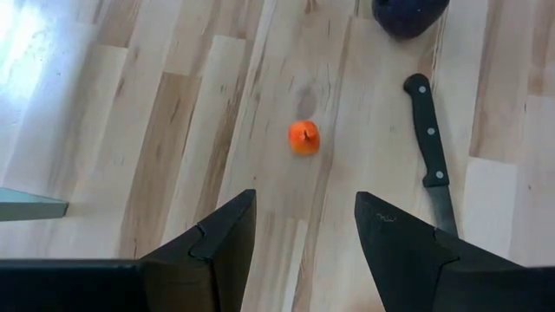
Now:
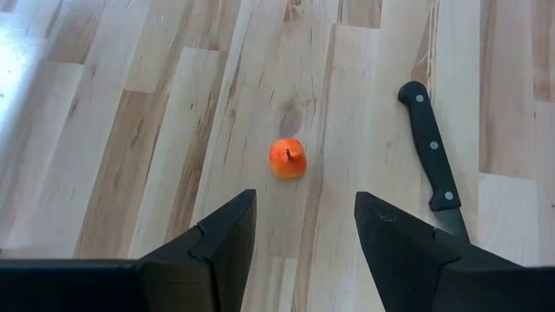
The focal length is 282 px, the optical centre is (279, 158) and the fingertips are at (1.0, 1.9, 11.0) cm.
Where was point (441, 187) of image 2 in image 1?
[434, 167]
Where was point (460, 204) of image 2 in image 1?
[449, 182]
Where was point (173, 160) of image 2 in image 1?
[206, 136]
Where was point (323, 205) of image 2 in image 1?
[332, 178]
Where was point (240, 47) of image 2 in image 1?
[265, 36]
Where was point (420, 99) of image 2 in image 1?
[422, 90]
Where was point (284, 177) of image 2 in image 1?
[300, 153]
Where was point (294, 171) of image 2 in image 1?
[309, 148]
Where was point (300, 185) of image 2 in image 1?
[313, 160]
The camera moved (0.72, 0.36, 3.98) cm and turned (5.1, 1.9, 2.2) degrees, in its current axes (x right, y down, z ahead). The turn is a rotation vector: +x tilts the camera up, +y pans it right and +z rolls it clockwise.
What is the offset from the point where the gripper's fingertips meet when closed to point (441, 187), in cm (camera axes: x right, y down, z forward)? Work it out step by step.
Match in image 1: (434, 167)
Lens distortion: small
With the camera's turn undone = (434, 167) rotated by (-5.1, -1.9, -2.2) degrees = (424, 186)
Shift in x = 424 - 441 = -17 px
Pixels from centre = 424 - 279 = 145 px
Depth = (focal length × move right - pixels from centre × move ahead) / shift = (282 × 0.72 - 145 × 3.98) / (-17) = (203.04 - 577.1) / (-17) = -374.06 / (-17) = 22.0 cm
Right of the camera ≈ 12.8 cm
Down from the camera ≈ 2.3 cm
From the fingertips = (right, down, depth) - fingertips = (12.8, 2.3, 22.0) - (1.0, 1.9, 11.0) = (11.8, 0.4, 11.0) cm
Is that point where the fingertips would close? no
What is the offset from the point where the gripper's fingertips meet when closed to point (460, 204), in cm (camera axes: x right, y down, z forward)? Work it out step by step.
Match in image 1: (449, 182)
Lens distortion: small
With the camera's turn undone = (449, 182) rotated by (-5.1, -1.9, -2.2) degrees = (439, 200)
Shift in x = 439 - 460 = -21 px
Pixels from centre = 439 - 279 = 160 px
Depth = (focal length × move right - pixels from centre × move ahead) / shift = (282 × 0.72 - 160 × 3.98) / (-21) = (203.04 - 636.8) / (-21) = -433.76 / (-21) = 20.7 cm
Right of the camera ≈ 13.5 cm
Down from the camera ≈ 3.4 cm
From the fingertips = (right, down, depth) - fingertips = (13.5, 3.4, 20.7) - (1.0, 1.9, 11.0) = (12.5, 1.5, 9.7) cm
Is that point where the fingertips would close? no
